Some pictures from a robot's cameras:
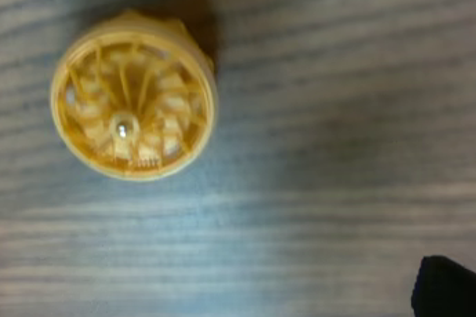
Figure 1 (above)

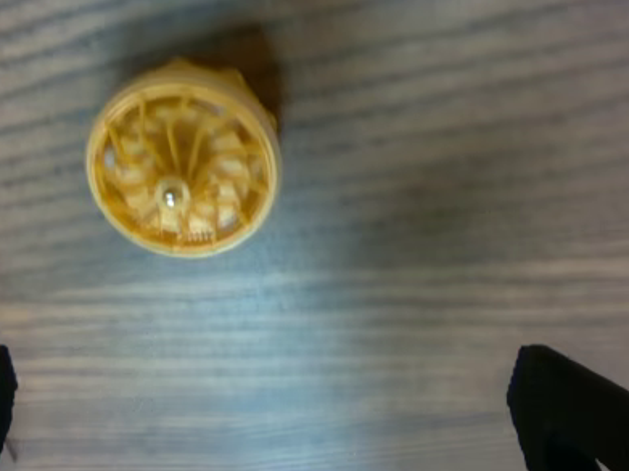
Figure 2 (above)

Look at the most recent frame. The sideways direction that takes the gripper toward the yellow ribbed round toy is left.
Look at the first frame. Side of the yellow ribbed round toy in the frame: left.
